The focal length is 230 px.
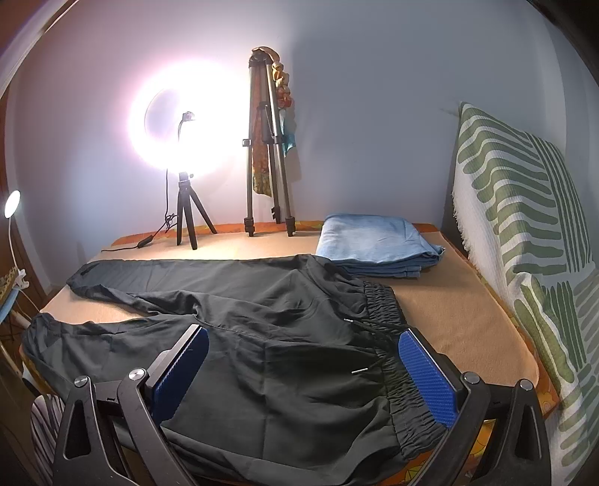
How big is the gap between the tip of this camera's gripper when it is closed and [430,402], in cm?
8.4

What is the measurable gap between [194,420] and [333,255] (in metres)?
0.356

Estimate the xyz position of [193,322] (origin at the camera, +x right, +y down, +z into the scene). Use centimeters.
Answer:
(-15.7, 9.8, 30.0)

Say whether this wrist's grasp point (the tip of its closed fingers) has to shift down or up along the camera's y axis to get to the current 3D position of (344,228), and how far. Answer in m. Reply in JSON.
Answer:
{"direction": "up", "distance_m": 0.100}

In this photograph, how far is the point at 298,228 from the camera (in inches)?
24.93

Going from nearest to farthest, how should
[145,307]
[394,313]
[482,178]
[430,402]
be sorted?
[430,402] → [394,313] → [145,307] → [482,178]

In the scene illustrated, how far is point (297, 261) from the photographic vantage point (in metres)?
0.443

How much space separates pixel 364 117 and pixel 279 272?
46.4cm

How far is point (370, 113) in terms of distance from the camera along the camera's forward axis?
0.507m

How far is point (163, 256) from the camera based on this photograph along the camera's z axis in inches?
20.98

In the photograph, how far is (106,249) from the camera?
61.3cm

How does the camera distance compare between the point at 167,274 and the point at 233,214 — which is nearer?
the point at 167,274

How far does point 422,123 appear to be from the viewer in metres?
0.505

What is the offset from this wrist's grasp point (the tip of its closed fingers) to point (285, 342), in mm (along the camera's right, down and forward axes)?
(-20, 71, 141)

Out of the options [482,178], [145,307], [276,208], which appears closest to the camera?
[145,307]

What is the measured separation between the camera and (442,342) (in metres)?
0.278

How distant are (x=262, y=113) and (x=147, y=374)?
0.548 m

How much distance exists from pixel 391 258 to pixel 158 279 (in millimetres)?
490

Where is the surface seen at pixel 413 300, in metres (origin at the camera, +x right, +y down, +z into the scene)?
(0.201, 0.079, 0.363)

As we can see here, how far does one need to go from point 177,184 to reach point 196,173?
0.083 metres

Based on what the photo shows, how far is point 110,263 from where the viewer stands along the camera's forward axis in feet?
1.682

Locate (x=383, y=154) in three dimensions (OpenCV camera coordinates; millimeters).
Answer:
(232, -286, 566)

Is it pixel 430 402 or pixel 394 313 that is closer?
pixel 430 402

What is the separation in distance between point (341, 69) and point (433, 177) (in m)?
0.415

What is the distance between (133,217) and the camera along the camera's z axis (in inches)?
26.83

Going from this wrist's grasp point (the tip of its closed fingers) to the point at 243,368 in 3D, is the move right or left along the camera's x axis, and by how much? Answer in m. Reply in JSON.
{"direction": "left", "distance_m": 0.070}

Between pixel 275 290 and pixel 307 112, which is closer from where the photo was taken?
pixel 275 290
